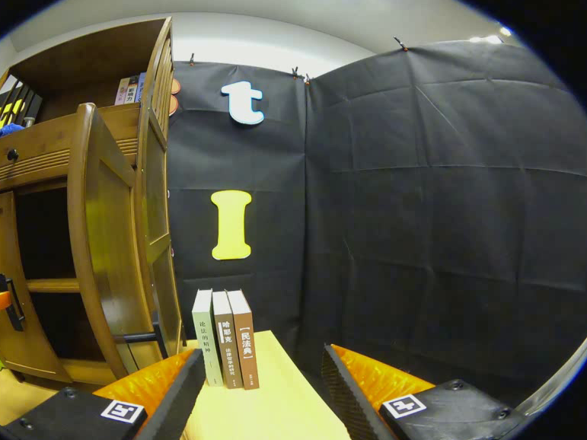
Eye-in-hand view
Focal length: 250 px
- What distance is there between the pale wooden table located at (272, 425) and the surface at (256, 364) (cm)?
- 8.4 cm
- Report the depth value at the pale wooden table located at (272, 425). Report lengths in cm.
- 15.8 cm
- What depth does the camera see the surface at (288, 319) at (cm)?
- 80.1 cm
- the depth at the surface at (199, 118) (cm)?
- 61.1 cm
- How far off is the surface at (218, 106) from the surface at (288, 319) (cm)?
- 83.6 cm
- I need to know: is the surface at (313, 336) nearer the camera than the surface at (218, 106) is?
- no
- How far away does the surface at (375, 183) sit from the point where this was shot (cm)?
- 62.3 cm
